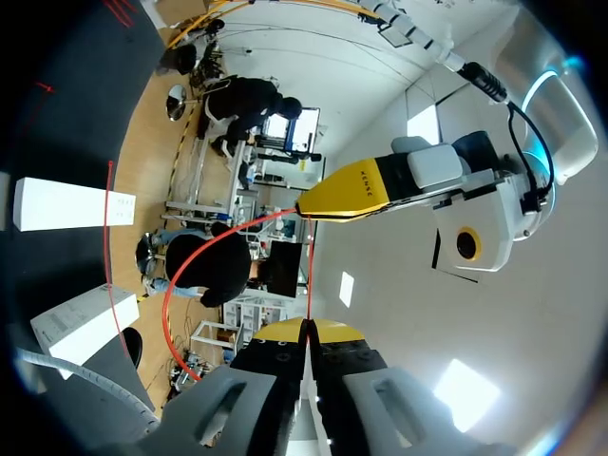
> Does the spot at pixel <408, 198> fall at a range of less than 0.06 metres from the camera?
no
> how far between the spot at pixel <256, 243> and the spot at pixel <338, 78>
Around 2.52 metres, point to point.
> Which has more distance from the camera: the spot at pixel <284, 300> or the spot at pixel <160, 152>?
Probably the spot at pixel <284, 300>.
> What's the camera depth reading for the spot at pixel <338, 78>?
Estimated at 2.21 metres.
